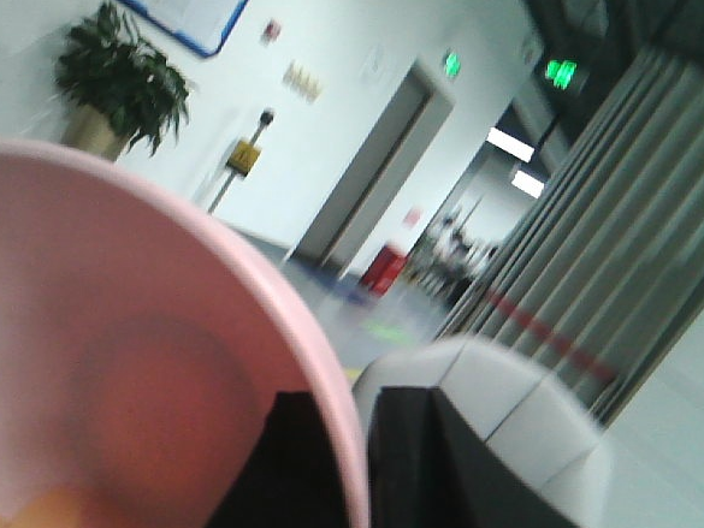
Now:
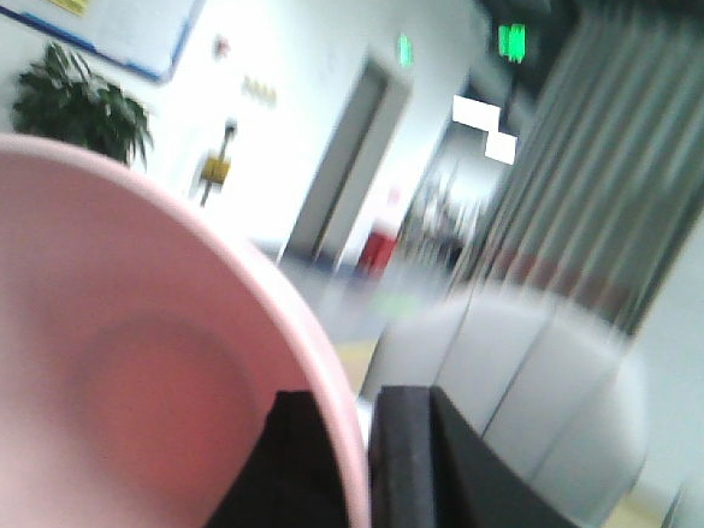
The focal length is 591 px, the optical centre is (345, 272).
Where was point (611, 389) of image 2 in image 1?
[586, 462]
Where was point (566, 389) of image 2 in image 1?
[541, 453]
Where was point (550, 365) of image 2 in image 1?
[530, 425]
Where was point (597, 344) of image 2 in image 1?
[580, 415]
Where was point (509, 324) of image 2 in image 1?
[498, 377]
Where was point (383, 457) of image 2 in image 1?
on the gripper
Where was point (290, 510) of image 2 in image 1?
on the gripper
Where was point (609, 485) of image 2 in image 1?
out of view
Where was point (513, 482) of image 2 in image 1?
on the gripper
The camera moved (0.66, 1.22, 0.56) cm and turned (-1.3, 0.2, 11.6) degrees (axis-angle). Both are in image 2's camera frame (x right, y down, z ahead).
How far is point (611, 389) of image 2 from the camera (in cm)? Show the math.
In image 1: (586, 462)
Lens distortion: small
With the camera's turn undone = (586, 462) rotated by (1.3, -0.2, -11.6) degrees = (614, 396)
Parallax in y = 396 - 389 = 7 px, too small to triangulate
Estimated depth ~ 100.1 cm
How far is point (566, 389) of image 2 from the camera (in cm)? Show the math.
In image 1: (541, 453)
Lens distortion: small
With the camera's turn undone = (541, 453) rotated by (1.3, -0.2, -11.6) degrees = (568, 396)
Parallax in y = 396 - 389 = 7 px, too small to triangulate
Estimated depth ~ 105.2 cm
